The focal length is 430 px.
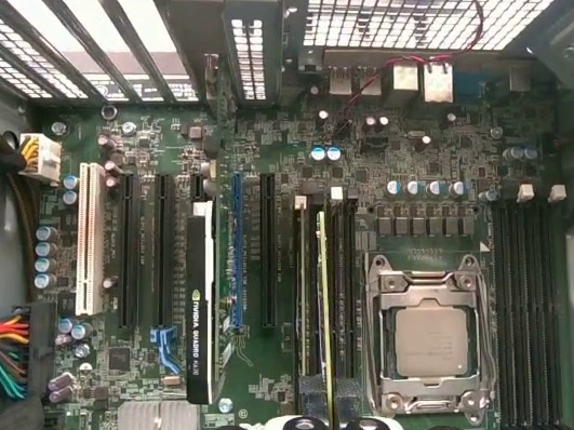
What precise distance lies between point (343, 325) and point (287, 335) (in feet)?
0.111

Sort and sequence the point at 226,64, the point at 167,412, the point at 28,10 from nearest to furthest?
the point at 28,10 → the point at 226,64 → the point at 167,412

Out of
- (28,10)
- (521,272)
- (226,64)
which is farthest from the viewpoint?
(521,272)

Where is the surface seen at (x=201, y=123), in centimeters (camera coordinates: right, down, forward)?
(-5.2, -5.6, 26.6)

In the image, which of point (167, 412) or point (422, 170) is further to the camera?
point (422, 170)

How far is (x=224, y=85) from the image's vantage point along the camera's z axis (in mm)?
205

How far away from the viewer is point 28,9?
0.559 feet

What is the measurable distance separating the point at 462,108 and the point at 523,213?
0.252 ft

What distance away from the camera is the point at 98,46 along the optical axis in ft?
0.653

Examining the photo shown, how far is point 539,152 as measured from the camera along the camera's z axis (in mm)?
269

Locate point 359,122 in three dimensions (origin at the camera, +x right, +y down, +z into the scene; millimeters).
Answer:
(45, -57, 267)

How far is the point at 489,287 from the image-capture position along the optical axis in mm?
259

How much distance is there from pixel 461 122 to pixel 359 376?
17.0 centimetres

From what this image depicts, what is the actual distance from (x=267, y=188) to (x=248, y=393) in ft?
0.398

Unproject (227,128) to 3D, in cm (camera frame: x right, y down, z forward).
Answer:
(-2.9, -4.2, 21.1)

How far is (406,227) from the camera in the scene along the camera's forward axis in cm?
25.6

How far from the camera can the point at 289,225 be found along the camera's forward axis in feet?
0.851

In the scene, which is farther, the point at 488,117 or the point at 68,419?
the point at 488,117

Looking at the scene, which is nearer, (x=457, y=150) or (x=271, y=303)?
(x=271, y=303)

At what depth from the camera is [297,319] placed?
0.250m

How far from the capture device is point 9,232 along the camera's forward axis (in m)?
0.240

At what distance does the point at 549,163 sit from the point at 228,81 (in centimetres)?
20.7

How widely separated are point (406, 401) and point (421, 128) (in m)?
0.167
